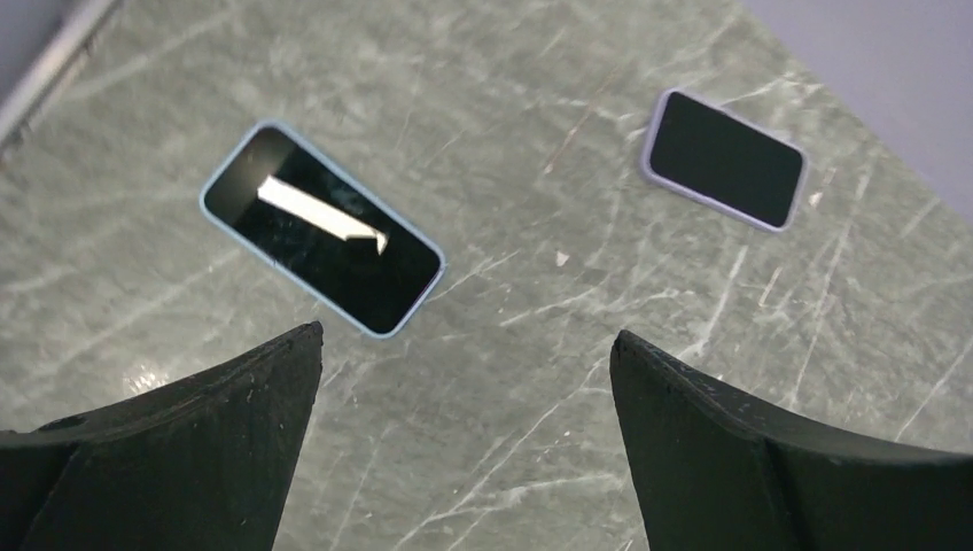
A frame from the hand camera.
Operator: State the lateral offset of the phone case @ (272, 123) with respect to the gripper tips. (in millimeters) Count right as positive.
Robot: -134
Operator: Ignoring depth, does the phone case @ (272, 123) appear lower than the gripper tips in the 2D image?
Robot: no
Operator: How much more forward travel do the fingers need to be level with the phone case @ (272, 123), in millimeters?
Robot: 197
